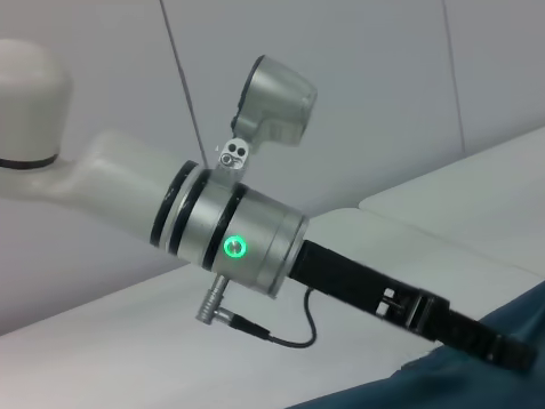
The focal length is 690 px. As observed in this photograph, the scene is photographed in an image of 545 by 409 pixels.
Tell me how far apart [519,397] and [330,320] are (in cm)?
21.6

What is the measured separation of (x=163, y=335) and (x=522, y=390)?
368 millimetres

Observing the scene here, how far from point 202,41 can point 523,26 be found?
18.97 inches

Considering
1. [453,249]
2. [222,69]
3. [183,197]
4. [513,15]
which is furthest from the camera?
[513,15]

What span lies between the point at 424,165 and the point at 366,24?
22.5cm

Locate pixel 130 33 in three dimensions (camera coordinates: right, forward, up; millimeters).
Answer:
(-165, 821, 200)

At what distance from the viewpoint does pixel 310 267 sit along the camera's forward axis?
0.43 m

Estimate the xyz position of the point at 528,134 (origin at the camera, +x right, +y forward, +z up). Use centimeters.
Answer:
(39.2, 105.4, 10.8)

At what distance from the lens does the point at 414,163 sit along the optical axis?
1.00 meters

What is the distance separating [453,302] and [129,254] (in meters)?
0.43

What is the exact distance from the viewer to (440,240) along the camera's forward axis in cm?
75.8

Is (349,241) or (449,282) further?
(349,241)

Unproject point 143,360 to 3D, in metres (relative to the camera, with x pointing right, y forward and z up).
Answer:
(-0.123, 0.668, -0.149)

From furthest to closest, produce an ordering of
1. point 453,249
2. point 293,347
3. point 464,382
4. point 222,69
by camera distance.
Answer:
1. point 222,69
2. point 453,249
3. point 293,347
4. point 464,382

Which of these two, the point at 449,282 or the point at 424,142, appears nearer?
the point at 449,282

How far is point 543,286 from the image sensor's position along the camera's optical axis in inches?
22.96

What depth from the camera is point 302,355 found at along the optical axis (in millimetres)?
601

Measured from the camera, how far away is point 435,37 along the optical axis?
0.96m

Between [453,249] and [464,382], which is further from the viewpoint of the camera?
[453,249]

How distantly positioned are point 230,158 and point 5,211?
475 mm

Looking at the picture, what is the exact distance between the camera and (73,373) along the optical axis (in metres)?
0.68

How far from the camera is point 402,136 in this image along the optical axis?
98.3 centimetres

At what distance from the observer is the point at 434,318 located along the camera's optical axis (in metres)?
0.43
